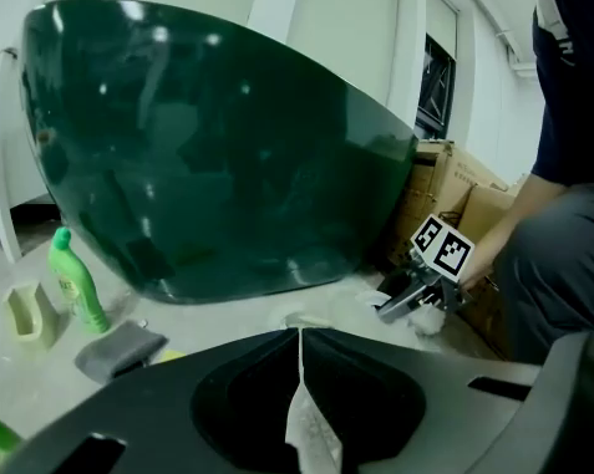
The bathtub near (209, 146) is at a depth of 245 millimeters.
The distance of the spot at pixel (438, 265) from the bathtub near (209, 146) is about 380 millimeters.
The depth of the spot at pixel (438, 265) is 238 millimeters.
